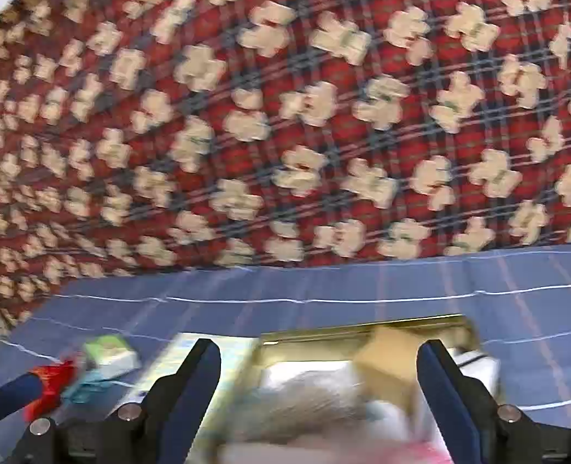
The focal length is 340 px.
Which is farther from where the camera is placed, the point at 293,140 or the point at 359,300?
the point at 293,140

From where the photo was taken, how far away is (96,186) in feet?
1.827

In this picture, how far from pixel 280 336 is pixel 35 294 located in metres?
0.913

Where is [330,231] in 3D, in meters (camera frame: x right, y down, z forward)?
(0.069, -0.001, 0.510)

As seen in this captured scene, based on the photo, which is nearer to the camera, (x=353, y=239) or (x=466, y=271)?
(x=466, y=271)

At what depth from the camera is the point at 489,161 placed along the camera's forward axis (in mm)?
402

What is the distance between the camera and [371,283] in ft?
1.472

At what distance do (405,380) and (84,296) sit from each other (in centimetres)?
64.6

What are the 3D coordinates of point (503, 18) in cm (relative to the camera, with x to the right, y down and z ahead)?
(28.2, -29.9, 31.4)

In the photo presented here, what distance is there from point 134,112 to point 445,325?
52.0 centimetres

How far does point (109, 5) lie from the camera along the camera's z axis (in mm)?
433

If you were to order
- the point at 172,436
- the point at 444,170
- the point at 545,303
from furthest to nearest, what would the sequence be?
the point at 444,170, the point at 545,303, the point at 172,436

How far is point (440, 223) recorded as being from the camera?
1.511 feet

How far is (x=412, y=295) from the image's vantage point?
1.307 ft

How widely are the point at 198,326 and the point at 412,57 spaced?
0.459 meters

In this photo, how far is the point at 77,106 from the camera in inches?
19.72

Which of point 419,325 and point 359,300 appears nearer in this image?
point 419,325

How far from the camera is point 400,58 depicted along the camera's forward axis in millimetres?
379

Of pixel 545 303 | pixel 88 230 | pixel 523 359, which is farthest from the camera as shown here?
pixel 88 230

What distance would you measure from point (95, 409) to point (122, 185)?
0.374 m

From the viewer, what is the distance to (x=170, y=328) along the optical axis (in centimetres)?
44.1

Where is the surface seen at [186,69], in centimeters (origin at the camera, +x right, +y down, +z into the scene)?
(-14.8, -23.7, 43.4)

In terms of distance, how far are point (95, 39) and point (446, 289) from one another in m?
0.703
